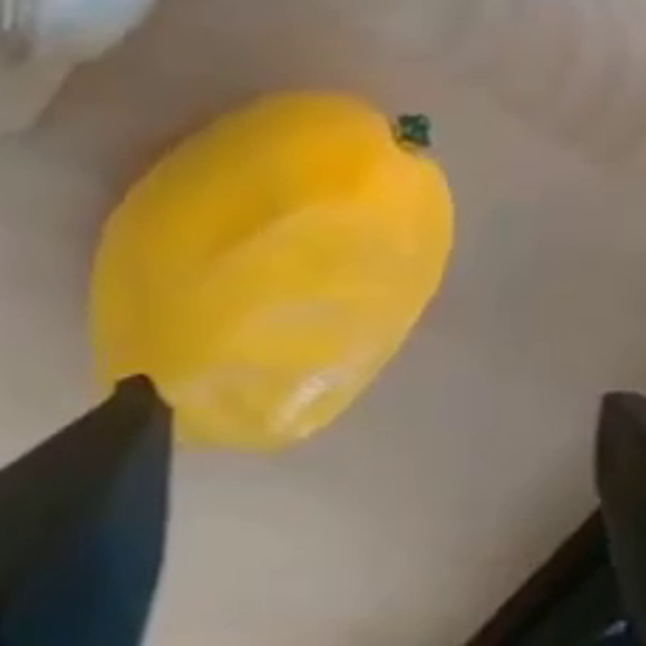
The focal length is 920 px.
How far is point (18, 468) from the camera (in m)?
0.080
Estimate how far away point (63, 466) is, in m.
0.081
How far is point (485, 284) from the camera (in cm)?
19.7
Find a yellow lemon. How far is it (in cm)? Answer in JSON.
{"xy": [279, 233], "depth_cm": 13.4}
